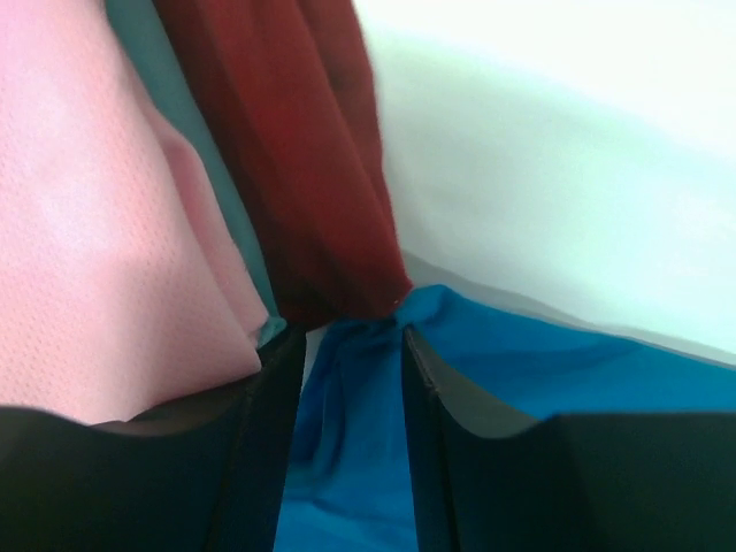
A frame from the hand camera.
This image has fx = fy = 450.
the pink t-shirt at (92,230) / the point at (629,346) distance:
177 millimeters.
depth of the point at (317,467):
164 millimeters.
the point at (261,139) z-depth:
111 millimeters.
